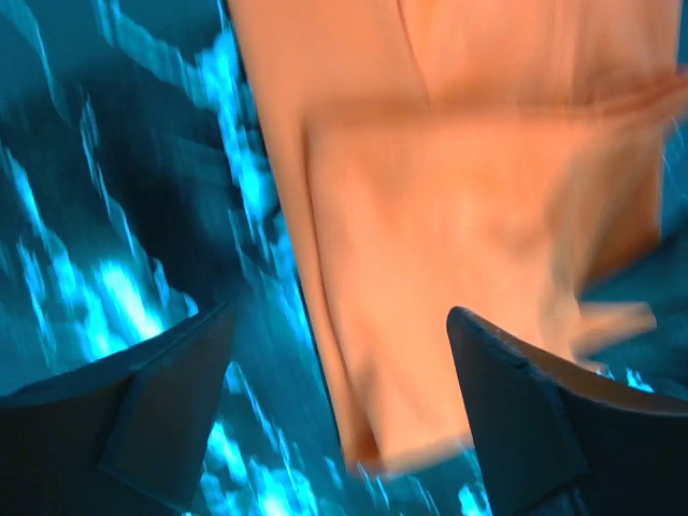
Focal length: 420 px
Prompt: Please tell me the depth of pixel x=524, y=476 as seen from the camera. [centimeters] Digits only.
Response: 8.6

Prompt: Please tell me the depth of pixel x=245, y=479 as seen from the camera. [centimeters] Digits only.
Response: 23.3

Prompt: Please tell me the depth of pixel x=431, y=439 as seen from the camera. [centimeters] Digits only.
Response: 25.6

